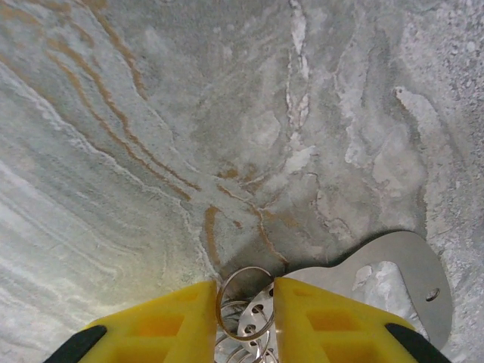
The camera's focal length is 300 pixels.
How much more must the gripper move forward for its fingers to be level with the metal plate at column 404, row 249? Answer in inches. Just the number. 0.9
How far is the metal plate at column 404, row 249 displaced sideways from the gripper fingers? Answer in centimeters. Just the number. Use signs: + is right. 6.2
